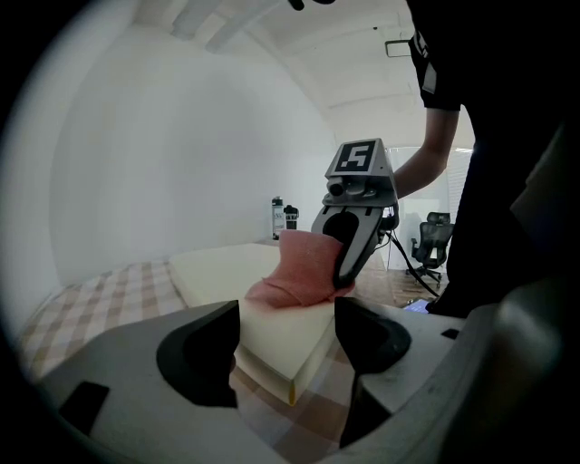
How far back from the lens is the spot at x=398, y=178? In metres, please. 0.206
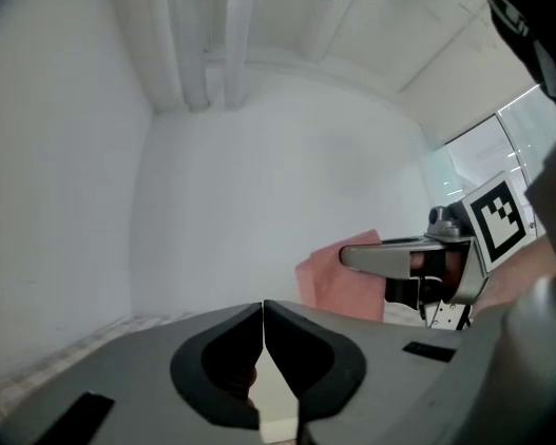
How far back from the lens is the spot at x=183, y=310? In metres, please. 0.598
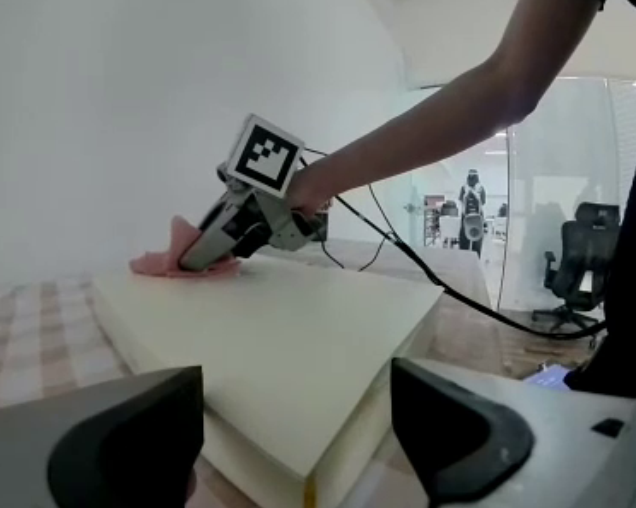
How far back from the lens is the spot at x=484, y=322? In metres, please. 0.304
